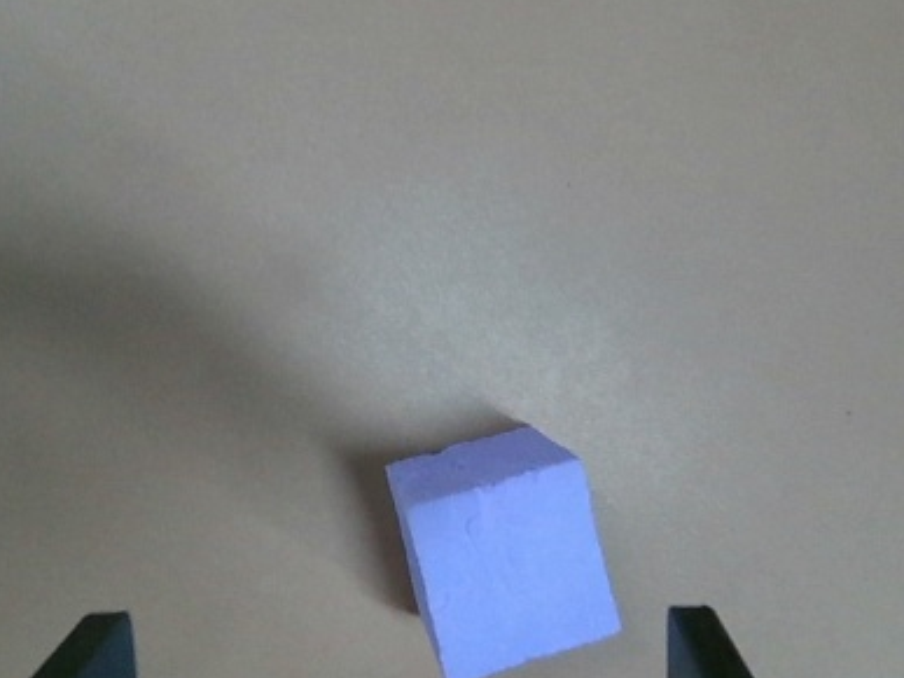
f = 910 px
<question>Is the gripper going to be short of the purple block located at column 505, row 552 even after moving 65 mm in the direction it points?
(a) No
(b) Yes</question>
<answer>b</answer>
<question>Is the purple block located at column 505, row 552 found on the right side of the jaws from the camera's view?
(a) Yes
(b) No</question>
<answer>a</answer>
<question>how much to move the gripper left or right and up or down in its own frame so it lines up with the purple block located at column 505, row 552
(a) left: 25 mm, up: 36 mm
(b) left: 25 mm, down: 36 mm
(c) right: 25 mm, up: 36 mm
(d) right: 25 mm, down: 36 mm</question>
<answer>d</answer>
